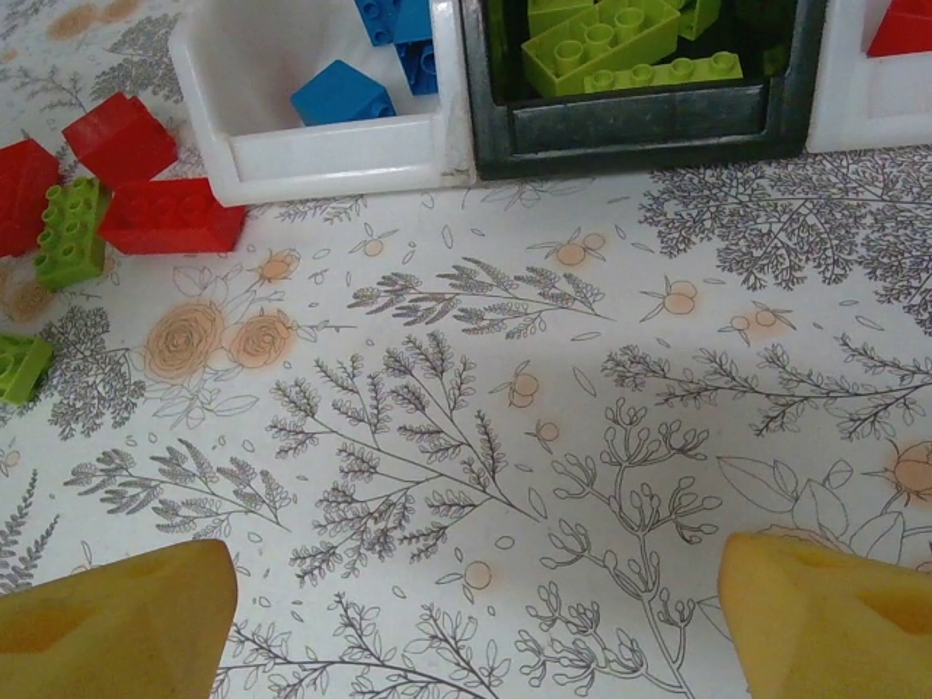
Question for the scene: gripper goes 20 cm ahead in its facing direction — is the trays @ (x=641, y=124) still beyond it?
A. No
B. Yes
A. No
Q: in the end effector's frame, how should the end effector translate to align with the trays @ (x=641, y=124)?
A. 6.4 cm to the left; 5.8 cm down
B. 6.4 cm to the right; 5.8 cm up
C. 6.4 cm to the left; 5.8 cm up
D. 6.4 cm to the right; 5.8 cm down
B. 6.4 cm to the right; 5.8 cm up
